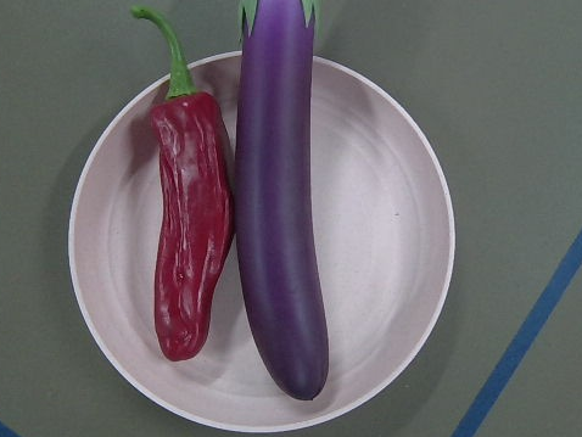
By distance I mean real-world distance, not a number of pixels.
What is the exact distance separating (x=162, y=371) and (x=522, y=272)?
20.3 centimetres

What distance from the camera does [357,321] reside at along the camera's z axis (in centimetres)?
30.5

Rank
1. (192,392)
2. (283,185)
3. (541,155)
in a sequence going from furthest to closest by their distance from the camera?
(541,155) → (192,392) → (283,185)

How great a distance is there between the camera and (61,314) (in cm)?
31.5

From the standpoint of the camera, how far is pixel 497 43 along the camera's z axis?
33.0 cm

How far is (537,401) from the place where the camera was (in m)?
0.303

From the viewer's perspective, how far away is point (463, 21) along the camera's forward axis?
1.091 feet

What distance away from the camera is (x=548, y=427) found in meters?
0.301

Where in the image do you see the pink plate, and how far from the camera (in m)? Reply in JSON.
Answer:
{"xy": [409, 227], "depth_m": 0.309}

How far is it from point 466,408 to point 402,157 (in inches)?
5.55

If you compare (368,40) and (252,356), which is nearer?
(252,356)

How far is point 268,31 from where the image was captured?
0.270 m

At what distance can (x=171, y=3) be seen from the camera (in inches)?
13.26

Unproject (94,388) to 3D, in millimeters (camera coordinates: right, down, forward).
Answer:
(-106, 92, 309)

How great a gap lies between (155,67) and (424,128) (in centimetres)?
16.0

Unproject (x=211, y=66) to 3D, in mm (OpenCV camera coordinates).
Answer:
(-42, -81, 303)

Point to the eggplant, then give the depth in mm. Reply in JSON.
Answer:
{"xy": [280, 201], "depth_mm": 271}

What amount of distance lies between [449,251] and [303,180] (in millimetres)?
84

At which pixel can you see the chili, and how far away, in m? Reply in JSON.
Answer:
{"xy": [190, 239], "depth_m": 0.284}

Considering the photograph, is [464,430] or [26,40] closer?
[464,430]
